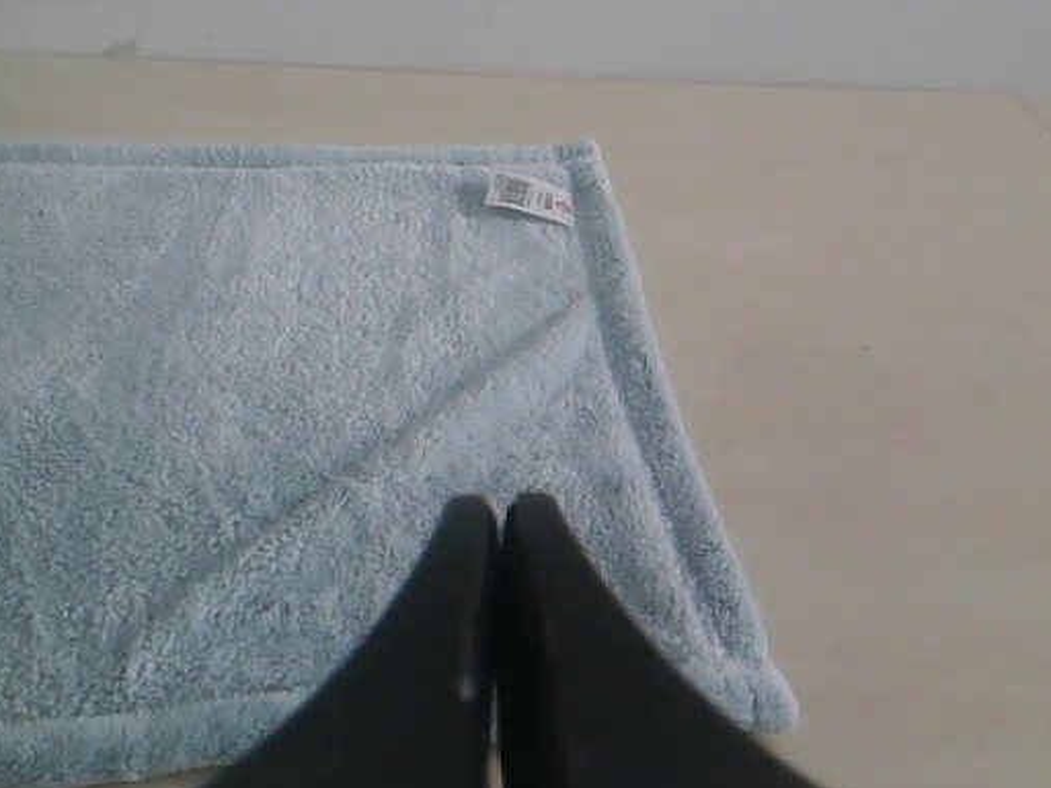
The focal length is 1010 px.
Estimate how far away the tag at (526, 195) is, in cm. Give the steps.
Real span ≈ 4.5 cm
Opposite edges: (489, 187), (573, 207)
Span in pixels = √((573 − 489)² + (207 − 187)²) = 86 px
Depth = focal length × real span / span in pixels = 1010 × 4.5 / 86 = 52.8 cm
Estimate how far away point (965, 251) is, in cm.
51.0
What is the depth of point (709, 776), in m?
0.066
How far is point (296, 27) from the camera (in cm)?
64.0
